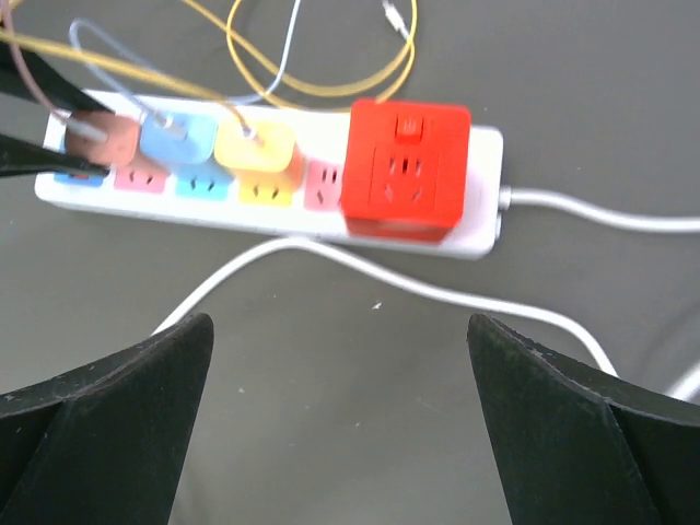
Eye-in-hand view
- How far away from the fingertips is the red adapter cube?
- approx. 0.091 m
